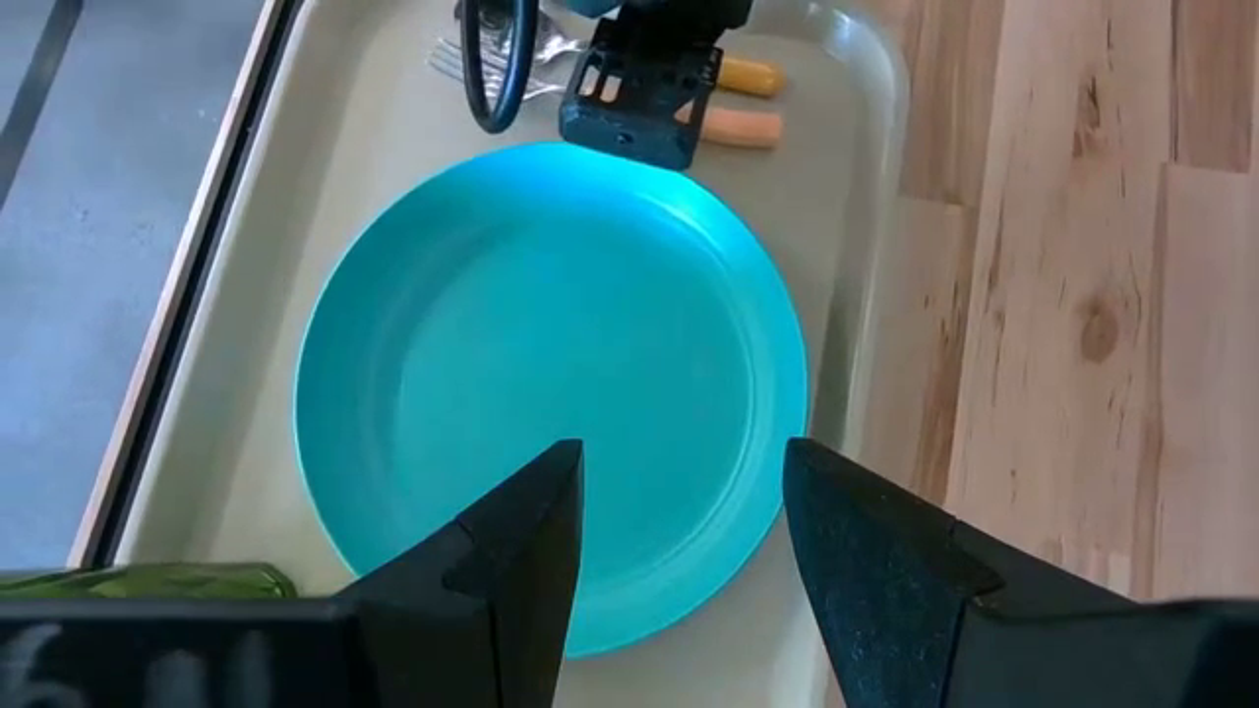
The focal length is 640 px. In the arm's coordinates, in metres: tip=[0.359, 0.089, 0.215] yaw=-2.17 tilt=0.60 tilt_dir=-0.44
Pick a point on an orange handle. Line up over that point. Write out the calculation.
Orange handle: pixel (750, 77)
Spot straight below the gripper: (704, 501)
Gap right in the picture ≈ 0.033 m
Gap up in the picture ≈ 0.233 m
Picture right, in the arm's axes = (cos(yaw), sin(yaw)) = (cos(-2.17), sin(-2.17)) = (-0.564, -0.826)
Picture up, in the arm's axes = (-sin(yaw), cos(yaw)) = (0.826, -0.564)
Move = gap right * picture right + gap up * picture up = 0.033 * (-0.564, -0.826) + 0.233 * (0.826, -0.564) = (0.174, -0.159) m
Target = tip + move = (0.359, 0.089) + (0.174, -0.159) = (0.533, -0.070) m
Distance to move = sqrt(0.174^2 + (-0.159)^2) = 0.236 m
Lined up already (within 0.02 m)? 0.236 >= 0.02, so no
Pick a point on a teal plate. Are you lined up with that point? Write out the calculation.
Teal plate: pixel (557, 297)
Spot straight below the gripper: (704, 501)
Gap right in the picture ≈ -0.076 m
Gap up in the picture ≈ 0.107 m
Picture right, in the arm's axes = (cos(yaw), sin(yaw)) = (cos(-2.17), sin(-2.17)) = (-0.564, -0.826)
Picture up, in the arm's axes = (-sin(yaw), cos(yaw)) = (0.826, -0.564)
Move = gap right * picture right + gap up * picture up = -0.076 * (-0.564, -0.826) + 0.107 * (0.826, -0.564) = (0.131, 0.002) m
Target = tip + move = (0.359, 0.089) + (0.131, 0.002) = (0.490, 0.091) m
Distance to move = sqrt(0.131^2 + 0.002^2) = 0.131 m
Lined up (within 0.02 m)? 0.131 >= 0.02, so no
